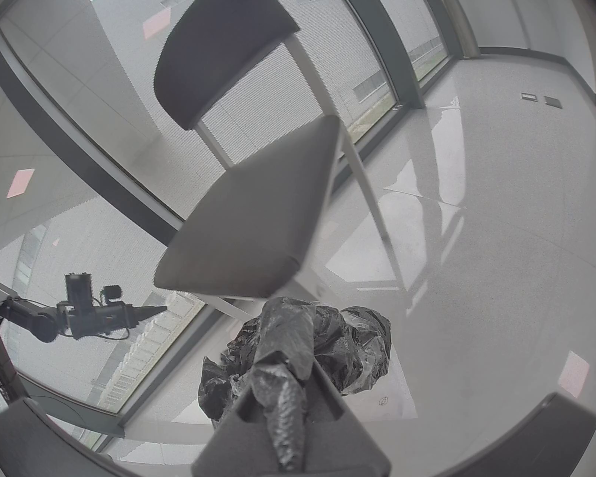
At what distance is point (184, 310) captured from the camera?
775 mm

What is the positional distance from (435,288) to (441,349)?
15.6 centimetres

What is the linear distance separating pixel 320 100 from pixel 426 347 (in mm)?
598

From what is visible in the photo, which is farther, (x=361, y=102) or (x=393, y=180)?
(x=361, y=102)

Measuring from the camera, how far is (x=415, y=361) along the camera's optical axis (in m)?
0.35

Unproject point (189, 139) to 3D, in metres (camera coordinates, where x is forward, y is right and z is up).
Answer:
(0.589, -0.388, 0.365)

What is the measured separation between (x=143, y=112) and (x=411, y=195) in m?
1.05

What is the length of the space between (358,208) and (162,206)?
0.74m

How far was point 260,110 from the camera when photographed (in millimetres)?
688

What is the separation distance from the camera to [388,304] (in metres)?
0.48

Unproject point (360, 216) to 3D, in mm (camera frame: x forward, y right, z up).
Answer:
(732, 244, 87)

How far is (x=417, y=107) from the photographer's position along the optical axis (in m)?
0.99

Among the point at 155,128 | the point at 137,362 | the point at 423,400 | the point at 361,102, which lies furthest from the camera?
the point at 361,102

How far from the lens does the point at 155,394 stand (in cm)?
68.0

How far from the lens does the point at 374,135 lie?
3.071 feet

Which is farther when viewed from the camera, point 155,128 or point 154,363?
point 154,363

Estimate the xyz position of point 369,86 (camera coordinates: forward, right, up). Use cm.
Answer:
(93.2, 43.4, 90.3)

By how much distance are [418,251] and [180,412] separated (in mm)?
1139

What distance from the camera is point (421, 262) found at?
0.49 meters

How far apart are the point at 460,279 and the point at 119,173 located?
3.330 ft

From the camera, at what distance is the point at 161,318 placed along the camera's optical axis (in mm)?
726

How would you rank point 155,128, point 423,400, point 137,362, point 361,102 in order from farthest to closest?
point 361,102, point 137,362, point 155,128, point 423,400

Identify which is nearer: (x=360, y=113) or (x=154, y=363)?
(x=154, y=363)
